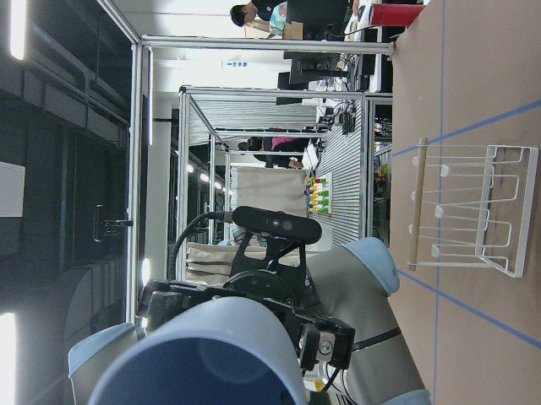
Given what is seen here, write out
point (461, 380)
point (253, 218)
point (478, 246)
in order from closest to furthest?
point (253, 218) → point (478, 246) → point (461, 380)

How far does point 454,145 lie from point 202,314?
3.046 ft

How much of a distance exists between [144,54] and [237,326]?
145.2 centimetres

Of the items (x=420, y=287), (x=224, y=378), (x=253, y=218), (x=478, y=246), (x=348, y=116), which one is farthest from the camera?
(x=348, y=116)

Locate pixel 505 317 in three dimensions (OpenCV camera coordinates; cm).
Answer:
(43.3, 21.6, 72.1)

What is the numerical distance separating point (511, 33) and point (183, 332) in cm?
83.7

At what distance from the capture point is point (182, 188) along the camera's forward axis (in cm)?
200.5

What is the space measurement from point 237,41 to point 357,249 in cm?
110.7

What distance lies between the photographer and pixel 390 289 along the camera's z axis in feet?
1.53

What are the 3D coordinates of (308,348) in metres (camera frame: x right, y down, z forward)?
(0.023, 0.093, 0.246)

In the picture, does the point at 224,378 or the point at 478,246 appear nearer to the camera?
the point at 224,378

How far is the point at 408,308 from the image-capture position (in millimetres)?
1203

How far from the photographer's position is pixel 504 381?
2.359 feet

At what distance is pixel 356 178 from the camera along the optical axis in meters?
2.01

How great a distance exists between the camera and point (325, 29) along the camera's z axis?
85.43 inches

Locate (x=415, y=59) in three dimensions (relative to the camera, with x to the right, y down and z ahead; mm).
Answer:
(444, -438, 1205)

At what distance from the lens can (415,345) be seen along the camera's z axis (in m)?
1.14

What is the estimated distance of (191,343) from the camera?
0.20m

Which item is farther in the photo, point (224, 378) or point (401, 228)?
point (401, 228)

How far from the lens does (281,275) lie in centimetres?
37.6

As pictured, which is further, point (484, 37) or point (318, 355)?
point (484, 37)

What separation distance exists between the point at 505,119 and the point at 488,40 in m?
0.19

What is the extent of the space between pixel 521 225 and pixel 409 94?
2.310 feet
